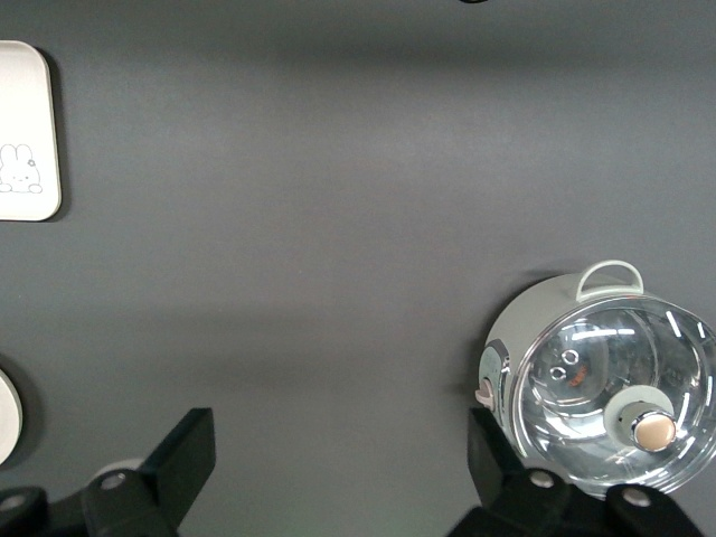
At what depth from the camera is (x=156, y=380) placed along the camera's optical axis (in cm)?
61.3

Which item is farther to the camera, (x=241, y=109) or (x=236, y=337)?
(x=236, y=337)

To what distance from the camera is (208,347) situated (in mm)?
603

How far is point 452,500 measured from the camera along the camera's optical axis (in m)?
0.637

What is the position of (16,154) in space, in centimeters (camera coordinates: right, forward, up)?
(-45.0, 56.0, 15.1)

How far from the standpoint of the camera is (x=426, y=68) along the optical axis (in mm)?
536

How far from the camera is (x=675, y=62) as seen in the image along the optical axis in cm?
52.9

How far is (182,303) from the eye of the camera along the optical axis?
23.34 inches

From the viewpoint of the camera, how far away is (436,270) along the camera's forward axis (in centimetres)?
57.9

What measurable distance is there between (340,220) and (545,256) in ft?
0.904

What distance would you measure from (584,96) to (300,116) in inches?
14.09

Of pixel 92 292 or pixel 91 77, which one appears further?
pixel 92 292

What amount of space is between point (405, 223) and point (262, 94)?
0.244 meters

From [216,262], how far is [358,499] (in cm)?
40.4

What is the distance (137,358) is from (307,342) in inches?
9.58

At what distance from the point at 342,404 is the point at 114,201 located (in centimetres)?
41.5

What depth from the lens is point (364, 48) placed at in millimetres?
533

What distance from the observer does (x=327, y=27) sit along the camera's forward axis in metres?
0.530

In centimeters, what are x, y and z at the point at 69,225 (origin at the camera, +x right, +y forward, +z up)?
(-39.2, 57.7, 6.0)

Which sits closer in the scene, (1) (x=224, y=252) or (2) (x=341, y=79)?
(2) (x=341, y=79)

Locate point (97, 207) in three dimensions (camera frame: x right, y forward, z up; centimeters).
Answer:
(-35.1, 57.2, 8.4)
